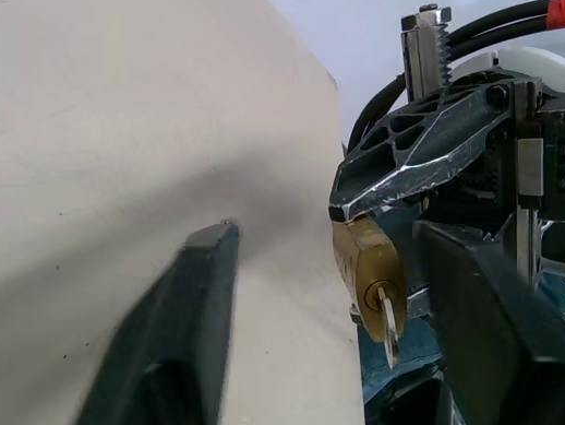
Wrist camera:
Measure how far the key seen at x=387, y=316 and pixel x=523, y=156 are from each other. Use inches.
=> ~3.0 inches
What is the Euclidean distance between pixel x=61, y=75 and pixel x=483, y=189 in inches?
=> ~8.0 inches
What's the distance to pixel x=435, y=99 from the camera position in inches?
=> ~5.2 inches
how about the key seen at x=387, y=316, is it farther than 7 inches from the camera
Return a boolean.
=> false
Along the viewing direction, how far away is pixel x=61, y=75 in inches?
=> ~8.5 inches
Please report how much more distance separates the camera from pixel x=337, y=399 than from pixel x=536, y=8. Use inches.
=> ~4.5 inches
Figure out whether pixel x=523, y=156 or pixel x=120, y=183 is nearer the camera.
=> pixel x=523, y=156
